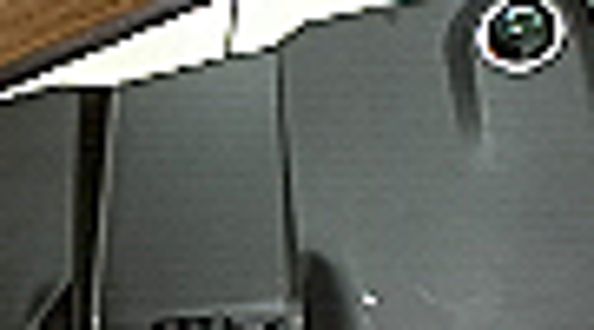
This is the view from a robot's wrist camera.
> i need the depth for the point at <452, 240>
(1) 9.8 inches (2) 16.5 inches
(2)
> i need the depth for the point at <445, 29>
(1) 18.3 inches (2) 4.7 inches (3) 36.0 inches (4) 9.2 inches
(1)
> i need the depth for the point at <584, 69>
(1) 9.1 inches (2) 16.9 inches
(2)
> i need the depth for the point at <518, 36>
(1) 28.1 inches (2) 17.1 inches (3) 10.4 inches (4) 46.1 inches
(2)
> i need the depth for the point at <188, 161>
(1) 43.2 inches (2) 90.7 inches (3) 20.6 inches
(3)
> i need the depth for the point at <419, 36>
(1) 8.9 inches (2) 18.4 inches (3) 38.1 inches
(2)
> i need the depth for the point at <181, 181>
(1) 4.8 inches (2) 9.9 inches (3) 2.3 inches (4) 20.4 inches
(4)
